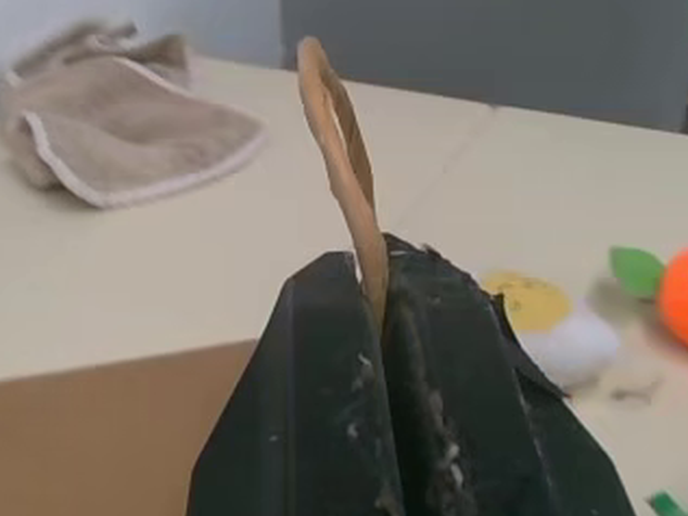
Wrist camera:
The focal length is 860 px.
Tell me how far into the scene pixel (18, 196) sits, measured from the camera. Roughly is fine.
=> about 59 centimetres
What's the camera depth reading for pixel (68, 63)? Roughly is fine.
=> about 68 centimetres
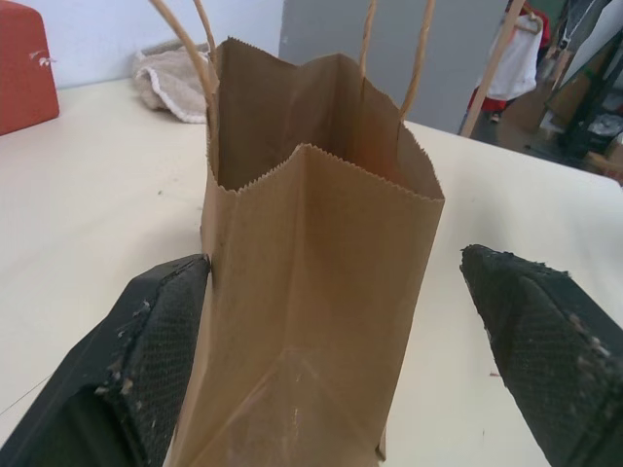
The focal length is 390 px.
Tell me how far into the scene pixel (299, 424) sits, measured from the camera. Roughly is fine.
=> about 19 centimetres
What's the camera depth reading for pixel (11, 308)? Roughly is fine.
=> about 23 centimetres
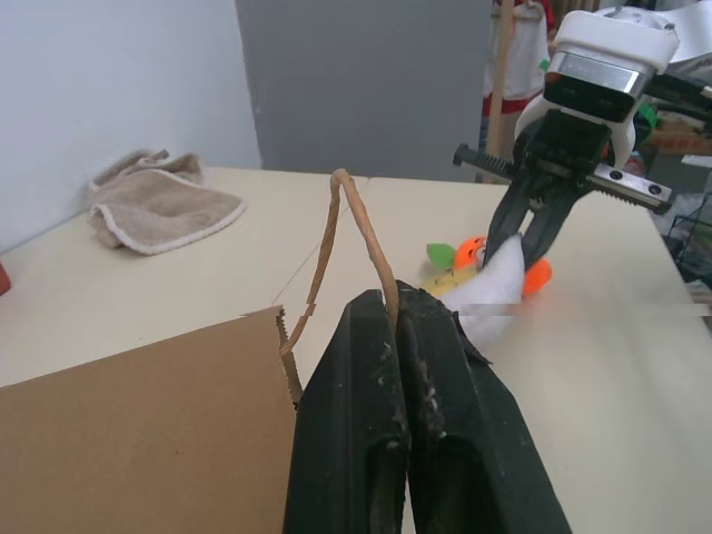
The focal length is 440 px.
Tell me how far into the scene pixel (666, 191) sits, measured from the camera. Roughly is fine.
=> about 22 centimetres
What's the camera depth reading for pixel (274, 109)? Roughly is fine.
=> about 94 centimetres
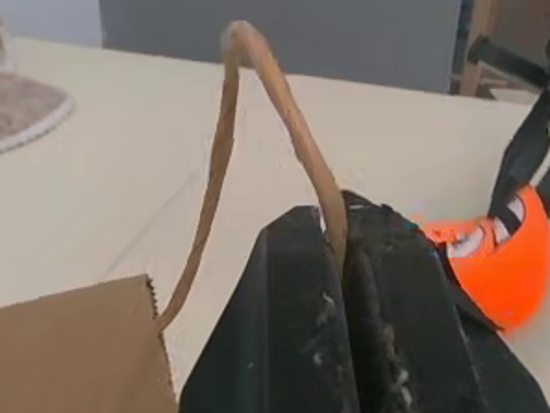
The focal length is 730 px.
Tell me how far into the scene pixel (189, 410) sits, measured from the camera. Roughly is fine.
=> about 6 centimetres
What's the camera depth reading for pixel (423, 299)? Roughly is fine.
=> about 7 centimetres
